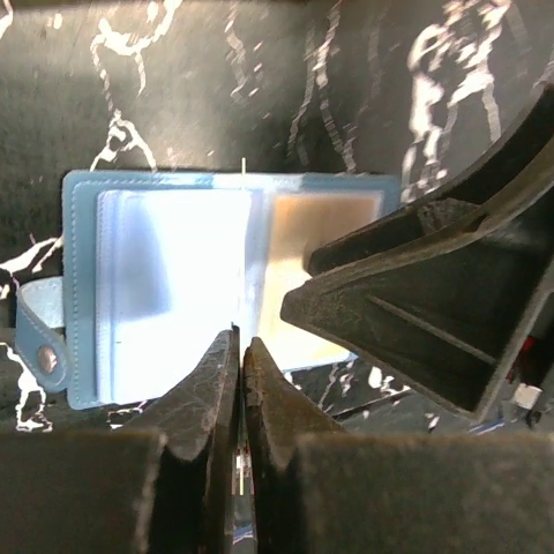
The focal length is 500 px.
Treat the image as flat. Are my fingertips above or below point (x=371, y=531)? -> above
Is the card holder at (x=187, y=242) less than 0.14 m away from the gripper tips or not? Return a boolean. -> true
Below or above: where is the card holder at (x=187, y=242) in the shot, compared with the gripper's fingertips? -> above
